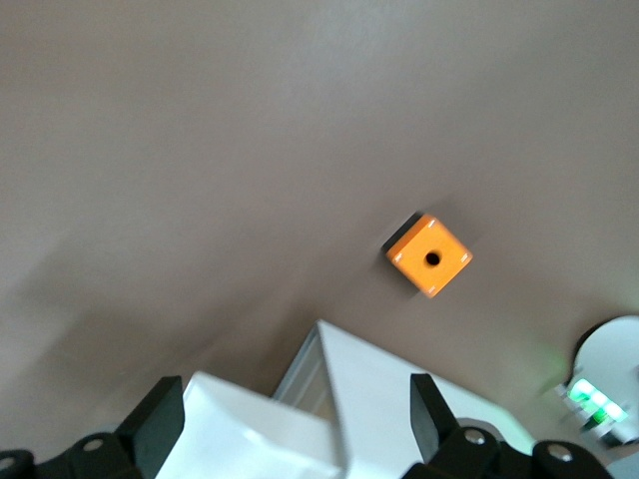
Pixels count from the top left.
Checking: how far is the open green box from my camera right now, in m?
No open green box in this image.

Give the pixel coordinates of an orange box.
(429, 256)

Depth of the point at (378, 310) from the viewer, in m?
0.569

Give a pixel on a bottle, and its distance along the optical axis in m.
No bottle visible.

